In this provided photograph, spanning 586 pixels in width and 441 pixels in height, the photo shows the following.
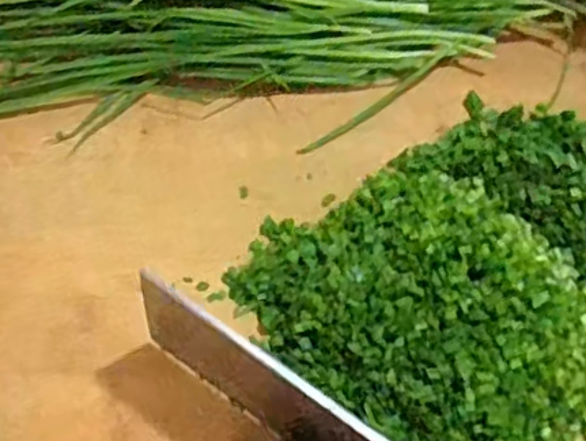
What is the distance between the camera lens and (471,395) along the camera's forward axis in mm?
403

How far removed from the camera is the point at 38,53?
1.581 feet

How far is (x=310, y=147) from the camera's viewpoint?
0.484 meters

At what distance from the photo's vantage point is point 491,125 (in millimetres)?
494

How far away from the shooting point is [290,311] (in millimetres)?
428

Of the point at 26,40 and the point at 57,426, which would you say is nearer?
the point at 57,426

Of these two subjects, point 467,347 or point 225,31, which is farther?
point 225,31

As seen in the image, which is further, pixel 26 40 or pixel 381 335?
pixel 26 40

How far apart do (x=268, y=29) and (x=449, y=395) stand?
0.801 feet

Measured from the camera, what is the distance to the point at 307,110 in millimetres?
491

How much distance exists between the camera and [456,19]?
1.646ft

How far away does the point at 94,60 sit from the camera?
483 mm

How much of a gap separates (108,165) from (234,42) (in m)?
0.110

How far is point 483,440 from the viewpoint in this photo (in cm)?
40.8

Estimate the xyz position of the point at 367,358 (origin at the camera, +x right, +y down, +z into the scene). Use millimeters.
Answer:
(38, 71, 411)

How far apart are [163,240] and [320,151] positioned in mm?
111

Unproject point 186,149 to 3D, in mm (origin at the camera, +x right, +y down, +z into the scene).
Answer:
(-65, -44, 476)

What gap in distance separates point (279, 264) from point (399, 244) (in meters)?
0.067

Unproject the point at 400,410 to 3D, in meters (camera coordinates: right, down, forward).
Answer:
(0.055, 0.096, 0.407)

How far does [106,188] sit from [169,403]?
0.132 meters

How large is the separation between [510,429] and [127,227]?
0.777ft
